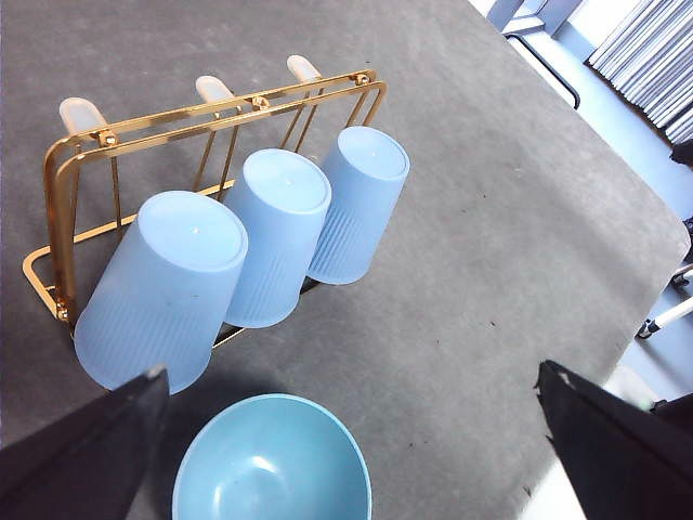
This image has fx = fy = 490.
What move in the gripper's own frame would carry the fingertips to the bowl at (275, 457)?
To land the fingertips on the bowl at (275, 457), translate the gripper 0.056 metres left, 0.179 metres down and 0.169 metres forward.
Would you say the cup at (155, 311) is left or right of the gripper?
To center on the cup at (155, 311), the arm must translate left.
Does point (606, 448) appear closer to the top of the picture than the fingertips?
No.
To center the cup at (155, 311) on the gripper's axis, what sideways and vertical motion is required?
Aligning the claw with the cup at (155, 311) in the gripper's own frame takes 0.104 metres left and 0.043 metres down.
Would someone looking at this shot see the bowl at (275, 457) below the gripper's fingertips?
Yes.
